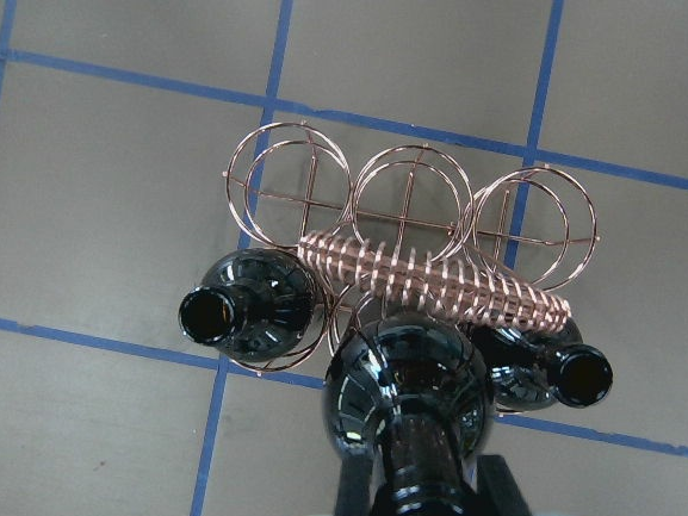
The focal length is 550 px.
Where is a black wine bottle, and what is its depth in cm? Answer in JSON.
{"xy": [250, 309], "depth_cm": 26.4}
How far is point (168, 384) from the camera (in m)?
0.502
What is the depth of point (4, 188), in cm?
49.2
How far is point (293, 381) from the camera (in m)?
0.502
